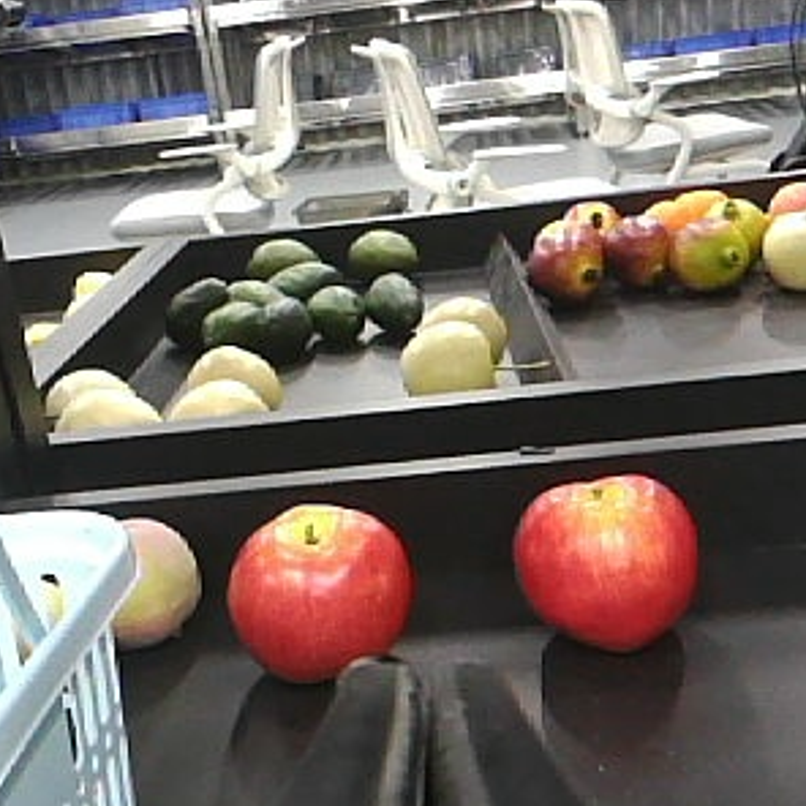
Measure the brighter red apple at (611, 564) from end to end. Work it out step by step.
True span ≈ 9.2 cm
Endpoints: (522, 580), (697, 550)
Span in pixels = √((697 - 522)² + (580 - 550)²) = 178 px
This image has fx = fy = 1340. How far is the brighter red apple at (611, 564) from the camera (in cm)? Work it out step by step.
Distance from the camera = focal length · true span / span in pixels = 1340 · 9.2 / 178 = 69.3 cm
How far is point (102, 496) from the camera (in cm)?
83.6
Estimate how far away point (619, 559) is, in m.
0.678
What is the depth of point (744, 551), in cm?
81.0
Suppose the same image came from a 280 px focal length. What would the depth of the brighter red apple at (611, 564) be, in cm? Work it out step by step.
Distance from the camera = focal length · true span / span in pixels = 280 · 9.2 / 178 = 14.5 cm
